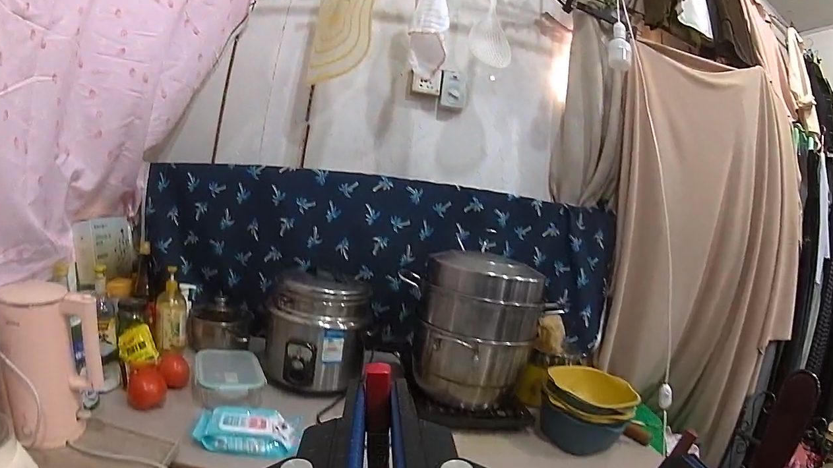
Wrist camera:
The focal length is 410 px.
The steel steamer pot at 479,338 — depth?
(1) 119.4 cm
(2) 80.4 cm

(2) 80.4 cm

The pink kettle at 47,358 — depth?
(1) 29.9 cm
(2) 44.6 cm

(2) 44.6 cm

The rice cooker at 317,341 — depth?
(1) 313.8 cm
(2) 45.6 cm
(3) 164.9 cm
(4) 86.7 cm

(4) 86.7 cm

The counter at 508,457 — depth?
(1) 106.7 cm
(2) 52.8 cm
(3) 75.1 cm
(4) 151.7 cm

(3) 75.1 cm

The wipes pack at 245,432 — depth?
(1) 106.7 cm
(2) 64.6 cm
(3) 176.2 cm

(2) 64.6 cm

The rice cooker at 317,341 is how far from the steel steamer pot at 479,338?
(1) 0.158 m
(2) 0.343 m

(2) 0.343 m

